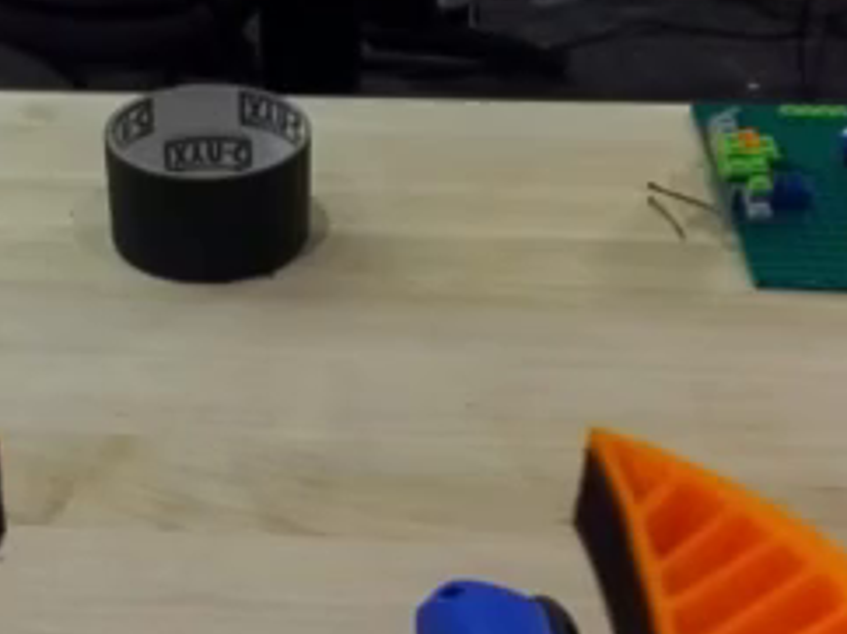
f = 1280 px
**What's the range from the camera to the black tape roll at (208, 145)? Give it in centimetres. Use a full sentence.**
The distance from the camera to the black tape roll at (208, 145) is 53.9 cm.

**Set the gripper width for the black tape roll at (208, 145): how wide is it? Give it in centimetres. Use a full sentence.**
From the image, the width of the black tape roll at (208, 145) is estimated at 7.9 cm.

